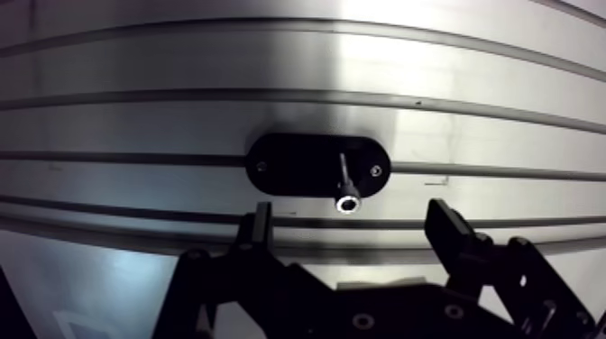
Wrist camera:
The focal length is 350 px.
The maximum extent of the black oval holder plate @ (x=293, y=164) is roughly 104 mm.
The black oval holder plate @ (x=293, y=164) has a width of 44 mm.
